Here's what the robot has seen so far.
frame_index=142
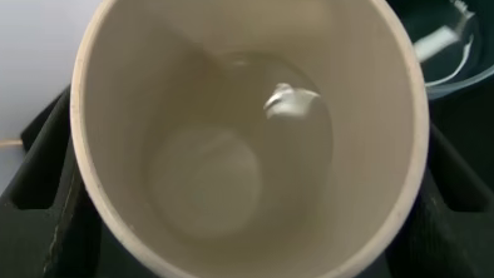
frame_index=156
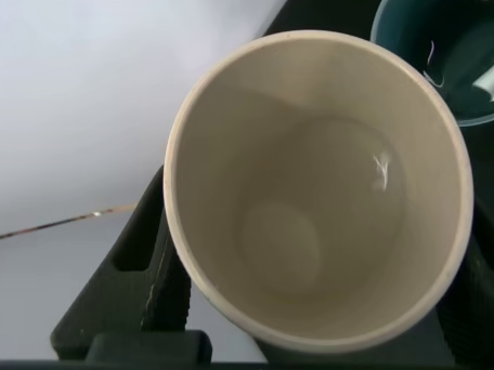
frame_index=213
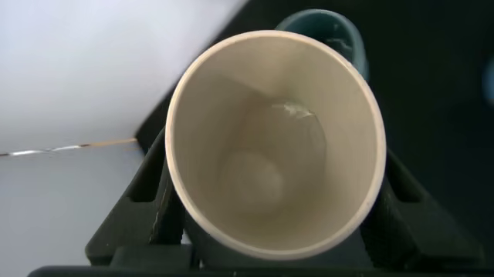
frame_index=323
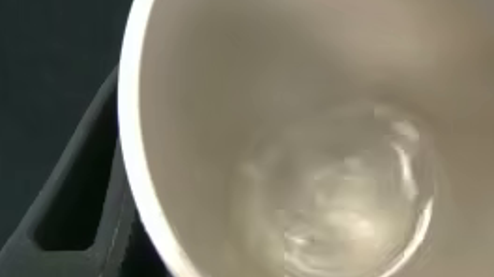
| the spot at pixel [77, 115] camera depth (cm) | 28.1 |
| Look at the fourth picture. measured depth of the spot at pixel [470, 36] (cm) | 10.4 |
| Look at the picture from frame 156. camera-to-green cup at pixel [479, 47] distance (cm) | 20.7 |
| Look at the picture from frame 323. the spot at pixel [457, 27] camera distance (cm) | 10.6 |
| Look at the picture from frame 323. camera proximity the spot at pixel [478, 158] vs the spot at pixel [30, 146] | spot at pixel [478, 158] |
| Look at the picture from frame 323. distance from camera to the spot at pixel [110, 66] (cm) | 28.6 |
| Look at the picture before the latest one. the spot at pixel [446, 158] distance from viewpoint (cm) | 23.0 |
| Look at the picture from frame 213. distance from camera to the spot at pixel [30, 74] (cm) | 26.4 |
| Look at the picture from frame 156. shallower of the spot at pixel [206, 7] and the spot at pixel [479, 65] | spot at pixel [479, 65] |
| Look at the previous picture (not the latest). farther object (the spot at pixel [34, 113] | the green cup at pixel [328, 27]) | spot at pixel [34, 113] |
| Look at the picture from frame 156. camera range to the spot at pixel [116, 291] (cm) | 7.4 |
